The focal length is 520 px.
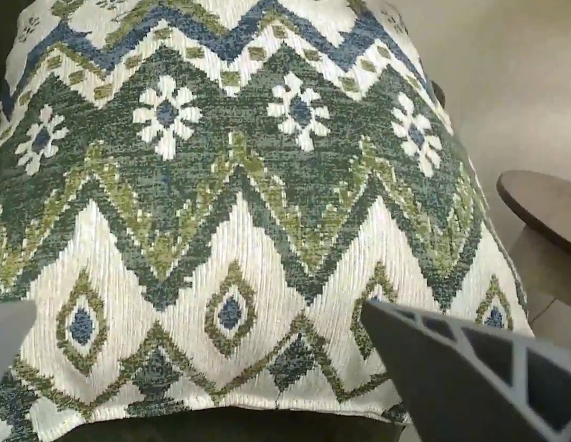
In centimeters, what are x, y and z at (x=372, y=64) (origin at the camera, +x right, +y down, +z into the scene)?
(6.4, -11.0, 36.6)

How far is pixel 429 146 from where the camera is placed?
0.352m

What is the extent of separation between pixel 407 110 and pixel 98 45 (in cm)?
22.2

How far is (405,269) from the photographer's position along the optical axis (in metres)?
0.311

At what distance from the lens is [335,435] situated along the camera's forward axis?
417mm

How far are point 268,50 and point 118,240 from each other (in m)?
0.165

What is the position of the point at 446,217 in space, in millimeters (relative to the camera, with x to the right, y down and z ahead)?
(101, -1, 331)

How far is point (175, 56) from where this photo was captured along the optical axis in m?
0.326

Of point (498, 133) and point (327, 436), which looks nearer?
point (327, 436)

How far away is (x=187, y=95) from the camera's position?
0.309 m

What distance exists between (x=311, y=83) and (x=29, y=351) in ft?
0.771

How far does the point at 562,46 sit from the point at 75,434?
147.0cm

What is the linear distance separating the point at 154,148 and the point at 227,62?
83mm

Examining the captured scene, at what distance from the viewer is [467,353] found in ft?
0.292

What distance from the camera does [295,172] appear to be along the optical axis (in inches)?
11.92

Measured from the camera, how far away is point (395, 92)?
36.0 cm

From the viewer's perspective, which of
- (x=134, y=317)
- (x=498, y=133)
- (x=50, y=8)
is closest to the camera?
(x=134, y=317)

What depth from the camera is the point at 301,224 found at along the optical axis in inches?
11.64

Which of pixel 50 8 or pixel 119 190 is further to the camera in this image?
pixel 50 8

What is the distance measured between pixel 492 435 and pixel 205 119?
253 mm

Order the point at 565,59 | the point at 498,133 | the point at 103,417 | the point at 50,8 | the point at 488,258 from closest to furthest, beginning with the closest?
the point at 103,417
the point at 488,258
the point at 50,8
the point at 565,59
the point at 498,133

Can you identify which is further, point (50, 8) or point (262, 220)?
point (50, 8)

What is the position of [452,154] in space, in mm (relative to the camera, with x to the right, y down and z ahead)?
(117, -44, 367)
